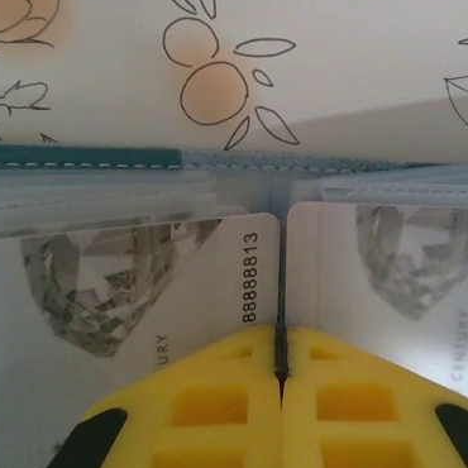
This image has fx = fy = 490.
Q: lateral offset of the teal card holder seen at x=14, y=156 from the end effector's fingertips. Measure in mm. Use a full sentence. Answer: The left/right displacement of the teal card holder seen at x=14, y=156 relative to the tool tip is 48mm to the left.
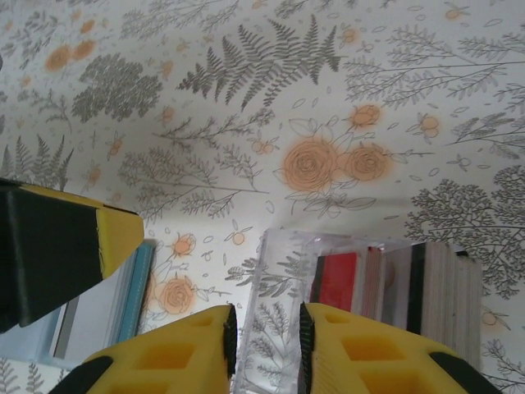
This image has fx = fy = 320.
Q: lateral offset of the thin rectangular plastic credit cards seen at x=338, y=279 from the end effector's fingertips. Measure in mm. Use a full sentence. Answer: The left/right displacement of the thin rectangular plastic credit cards seen at x=338, y=279 relative to the tool tip is 36mm to the right.
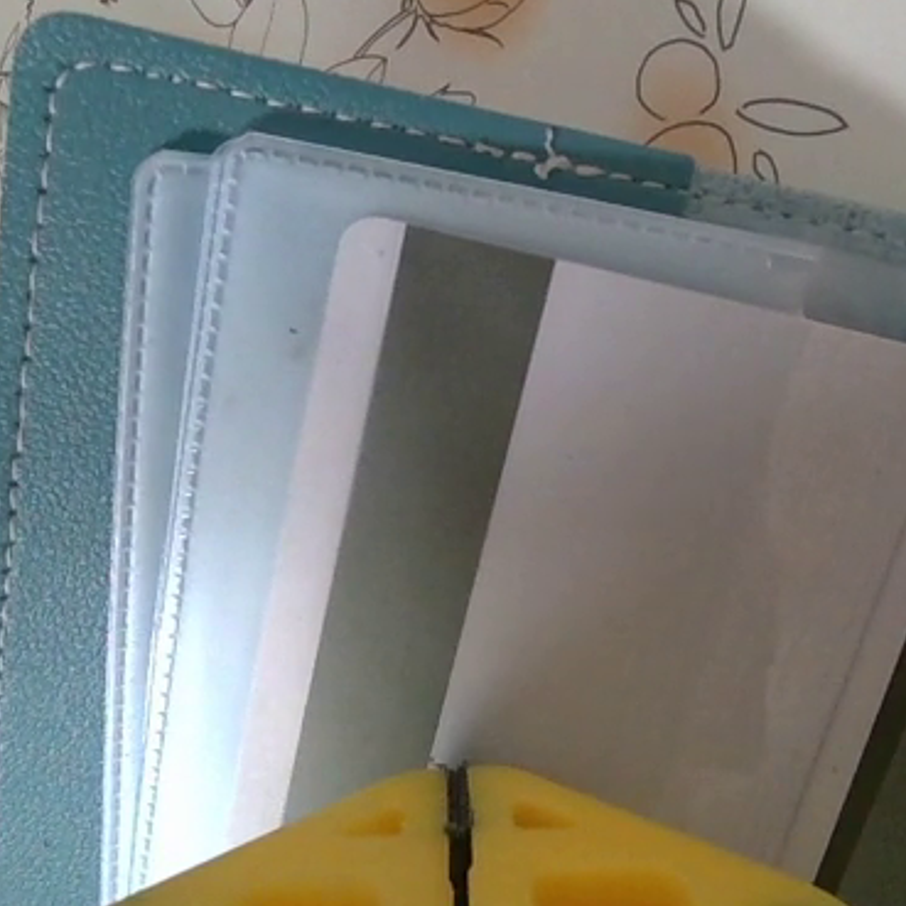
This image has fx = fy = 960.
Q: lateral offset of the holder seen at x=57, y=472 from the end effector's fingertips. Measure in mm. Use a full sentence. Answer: The left/right displacement of the holder seen at x=57, y=472 relative to the tool tip is 36mm to the left.
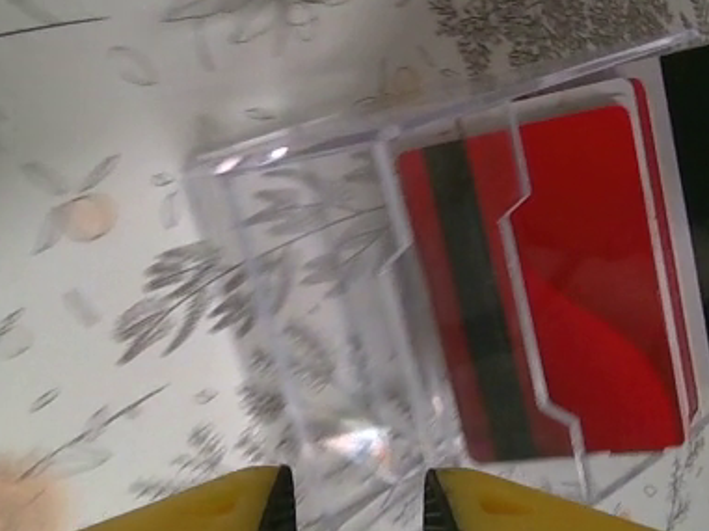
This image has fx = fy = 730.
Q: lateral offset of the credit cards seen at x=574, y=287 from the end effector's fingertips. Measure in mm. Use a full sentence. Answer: The left/right displacement of the credit cards seen at x=574, y=287 relative to the tool tip is 51mm to the right.
